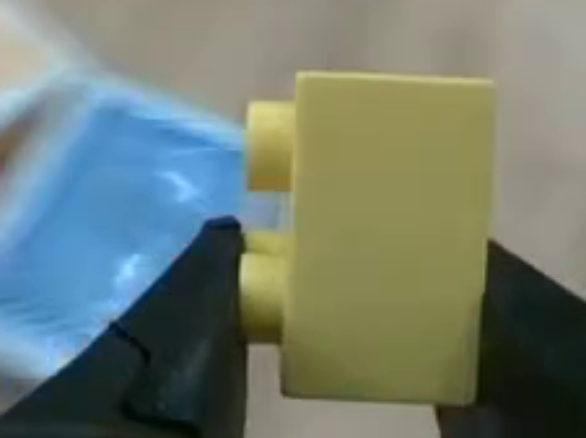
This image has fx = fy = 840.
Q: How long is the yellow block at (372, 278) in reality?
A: about 1.3 inches
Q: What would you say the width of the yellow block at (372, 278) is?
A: about 0.8 inches
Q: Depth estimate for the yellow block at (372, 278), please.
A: about 3.4 inches
